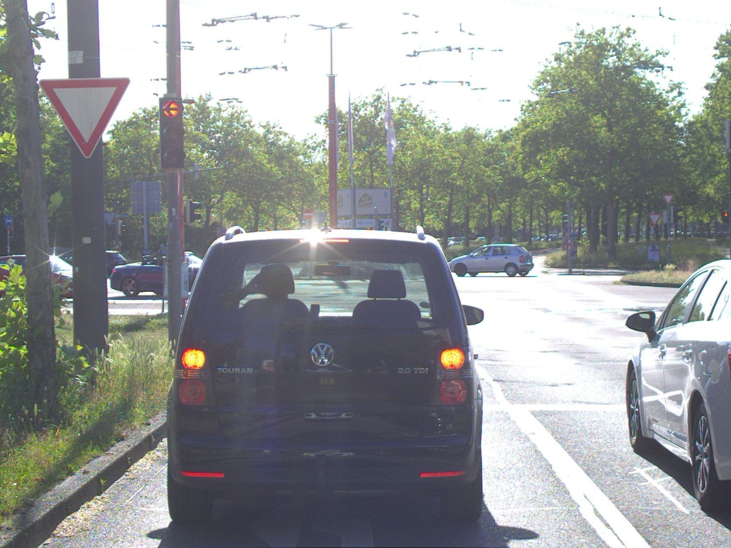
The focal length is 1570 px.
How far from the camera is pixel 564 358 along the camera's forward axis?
2217cm

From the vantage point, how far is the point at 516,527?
8.70 metres

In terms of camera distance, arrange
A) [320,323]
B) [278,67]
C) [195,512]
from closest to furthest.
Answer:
1. [195,512]
2. [320,323]
3. [278,67]

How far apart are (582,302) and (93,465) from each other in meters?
32.7

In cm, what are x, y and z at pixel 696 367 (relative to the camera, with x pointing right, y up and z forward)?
(201, -56, 951)

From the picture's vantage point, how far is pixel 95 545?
8.09 meters

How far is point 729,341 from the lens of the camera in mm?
8867

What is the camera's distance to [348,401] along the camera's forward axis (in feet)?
26.2

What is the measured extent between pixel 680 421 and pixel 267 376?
3.43m

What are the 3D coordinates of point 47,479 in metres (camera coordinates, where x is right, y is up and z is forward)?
(-1.89, -1.22, 9.32)

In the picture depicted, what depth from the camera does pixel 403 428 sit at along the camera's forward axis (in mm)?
7984

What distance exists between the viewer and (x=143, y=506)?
937 centimetres

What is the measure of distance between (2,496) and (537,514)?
3034 mm

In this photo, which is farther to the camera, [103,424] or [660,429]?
[103,424]

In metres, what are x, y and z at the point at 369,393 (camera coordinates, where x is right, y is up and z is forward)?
(0.02, -0.61, 8.09)

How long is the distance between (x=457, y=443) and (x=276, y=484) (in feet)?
3.13

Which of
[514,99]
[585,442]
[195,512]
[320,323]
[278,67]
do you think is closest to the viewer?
[195,512]

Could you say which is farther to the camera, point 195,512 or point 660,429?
point 660,429

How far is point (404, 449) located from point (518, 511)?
5.14 feet

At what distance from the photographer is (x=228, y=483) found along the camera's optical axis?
26.2ft

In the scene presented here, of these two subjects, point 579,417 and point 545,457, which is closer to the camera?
point 545,457

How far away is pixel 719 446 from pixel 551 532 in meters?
1.11

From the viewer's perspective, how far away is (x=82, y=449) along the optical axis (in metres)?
10.4
